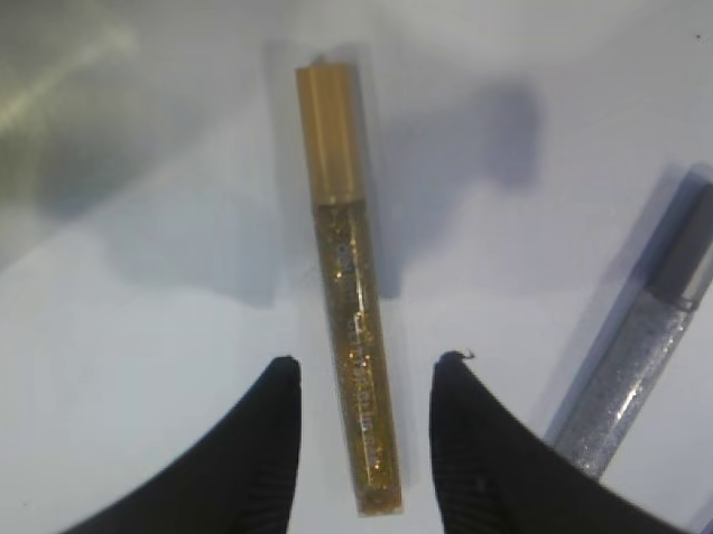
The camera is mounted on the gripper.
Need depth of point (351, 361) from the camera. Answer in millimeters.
157 mm.
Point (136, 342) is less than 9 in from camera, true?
Yes.
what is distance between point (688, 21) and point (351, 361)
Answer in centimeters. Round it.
13 cm.
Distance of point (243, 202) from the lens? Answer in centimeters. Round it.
15 cm.
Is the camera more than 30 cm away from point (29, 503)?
No.
